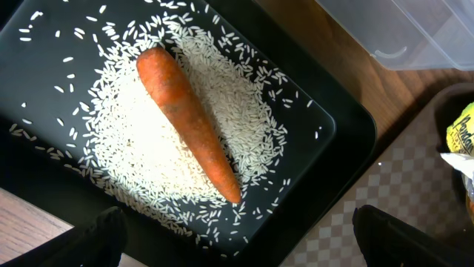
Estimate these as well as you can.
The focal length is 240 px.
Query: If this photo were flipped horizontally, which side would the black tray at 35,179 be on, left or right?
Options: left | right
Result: right
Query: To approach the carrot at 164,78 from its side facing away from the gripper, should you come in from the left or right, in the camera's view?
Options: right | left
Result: left
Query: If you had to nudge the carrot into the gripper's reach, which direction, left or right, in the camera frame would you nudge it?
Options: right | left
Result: right
